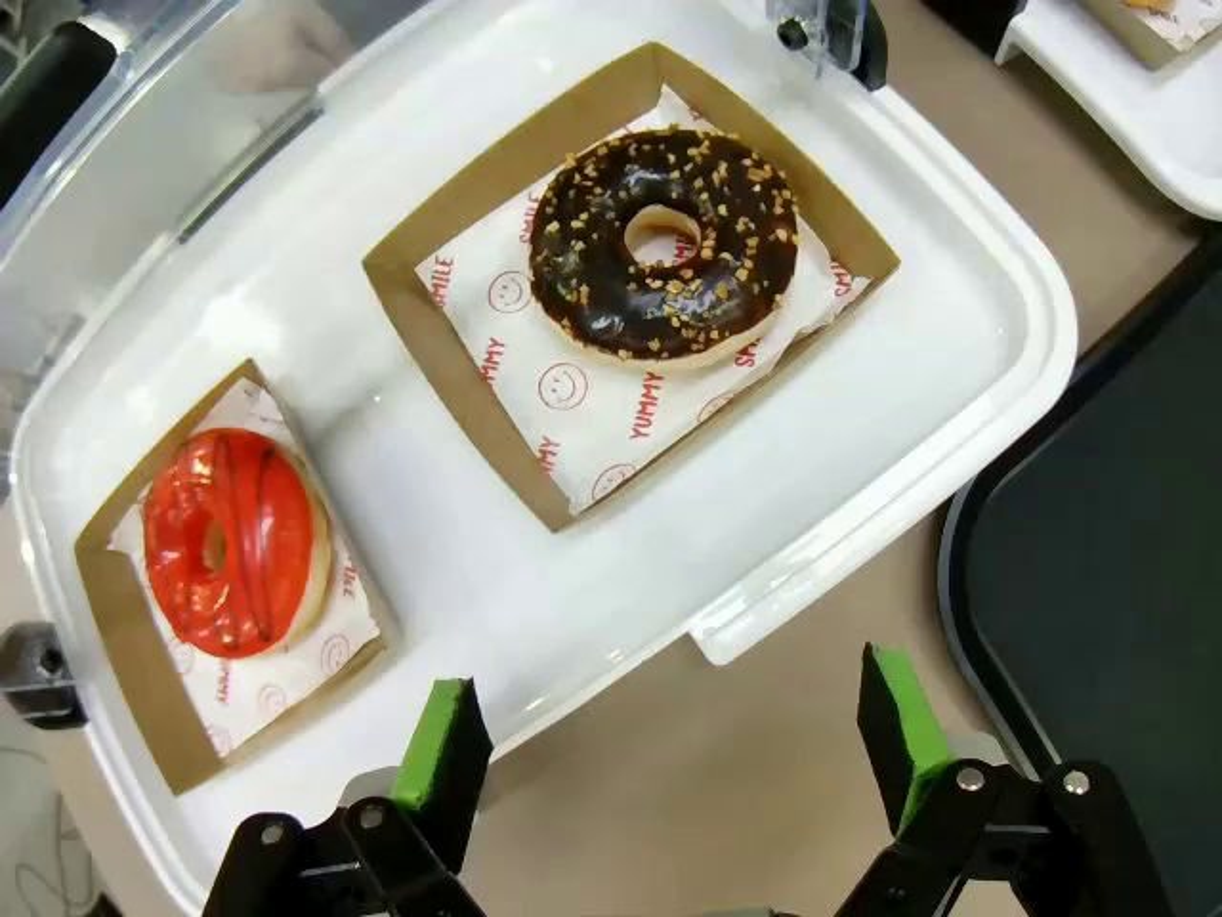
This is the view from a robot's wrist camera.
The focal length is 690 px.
Q1. Would the chocolate-glazed donut at pixel (690, 314) go between two walls 4 cm apart?
a: No
b: Yes
A1. a

Q2. How far does the white tray at pixel (948, 363) lie from the point of view of this shot?
a: 8.0 cm
b: 4.8 cm
c: 22.2 cm
d: 13.3 cm
A2. c

Q3. Please report the distance between the lens and the red donut at pixel (235, 524).
a: 22.8 cm
b: 12.5 cm
A3. a

Q4. Measure the red donut at pixel (235, 524) to the white tray at pixel (948, 363), straight line.
a: 26.2 cm
b: 16.2 cm
A4. a

